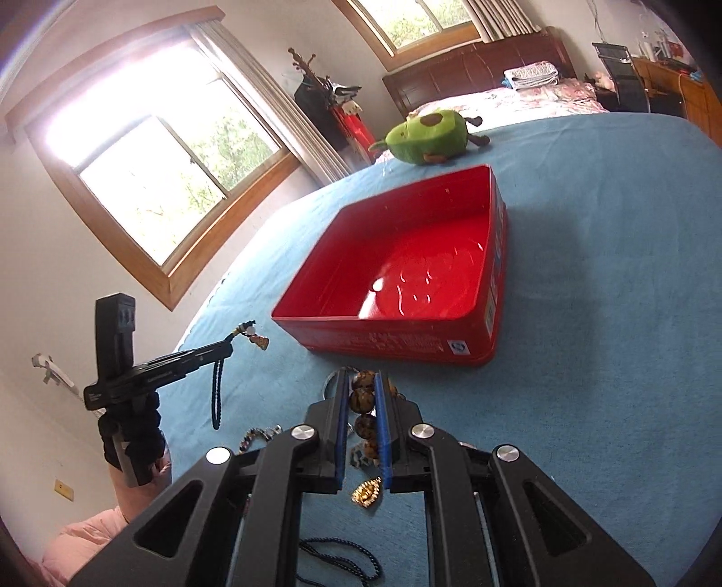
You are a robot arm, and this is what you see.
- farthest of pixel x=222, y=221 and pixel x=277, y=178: pixel x=277, y=178
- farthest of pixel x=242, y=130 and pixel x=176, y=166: pixel x=242, y=130
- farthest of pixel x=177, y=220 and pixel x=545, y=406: pixel x=177, y=220
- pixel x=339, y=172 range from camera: 2.09 m
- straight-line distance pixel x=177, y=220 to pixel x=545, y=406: 1.89 m
